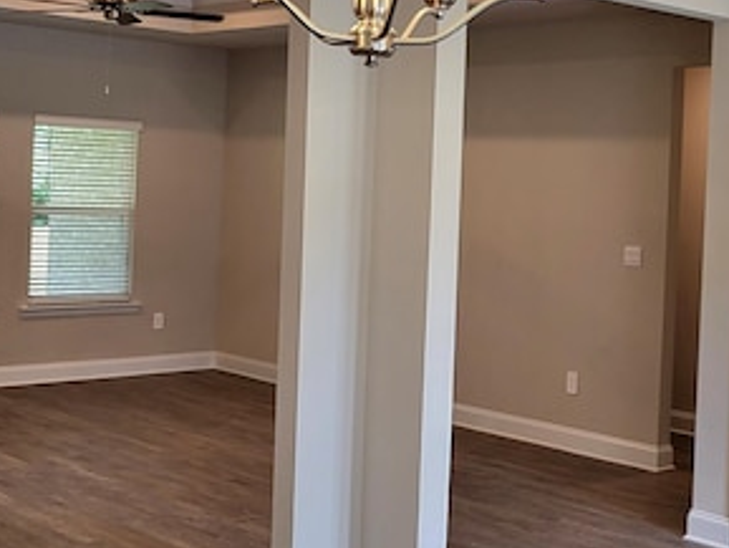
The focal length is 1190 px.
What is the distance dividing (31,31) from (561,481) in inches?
204

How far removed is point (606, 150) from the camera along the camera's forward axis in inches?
282

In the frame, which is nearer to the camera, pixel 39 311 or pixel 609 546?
pixel 609 546

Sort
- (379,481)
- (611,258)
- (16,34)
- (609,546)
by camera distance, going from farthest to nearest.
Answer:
(16,34) > (611,258) > (609,546) > (379,481)

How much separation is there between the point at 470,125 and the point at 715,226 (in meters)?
2.81

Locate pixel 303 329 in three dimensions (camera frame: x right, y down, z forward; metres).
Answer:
(-0.20, 0.18, 4.05)

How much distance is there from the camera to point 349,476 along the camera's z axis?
13.8 feet

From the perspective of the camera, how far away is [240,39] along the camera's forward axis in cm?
913

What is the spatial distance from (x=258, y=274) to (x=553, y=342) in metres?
3.03

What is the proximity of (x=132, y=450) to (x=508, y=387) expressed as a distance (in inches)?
94.4

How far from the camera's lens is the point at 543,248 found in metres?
7.57

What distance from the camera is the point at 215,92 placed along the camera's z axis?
32.6ft

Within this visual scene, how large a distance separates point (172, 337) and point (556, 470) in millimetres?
4195

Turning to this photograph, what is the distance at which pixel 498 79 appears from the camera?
7797mm

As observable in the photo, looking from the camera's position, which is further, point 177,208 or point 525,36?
point 177,208

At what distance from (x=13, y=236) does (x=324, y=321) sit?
5.60 m

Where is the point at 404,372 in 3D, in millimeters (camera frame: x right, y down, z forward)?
(141, 332, 4073)

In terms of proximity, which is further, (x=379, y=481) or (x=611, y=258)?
(x=611, y=258)

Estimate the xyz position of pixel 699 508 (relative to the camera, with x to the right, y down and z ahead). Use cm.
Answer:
(159, 111, 559)

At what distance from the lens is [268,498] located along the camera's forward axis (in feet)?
20.3

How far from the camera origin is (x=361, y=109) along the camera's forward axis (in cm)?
411

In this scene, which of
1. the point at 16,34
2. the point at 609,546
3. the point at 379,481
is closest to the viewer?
the point at 379,481

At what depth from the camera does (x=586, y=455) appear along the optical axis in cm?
727
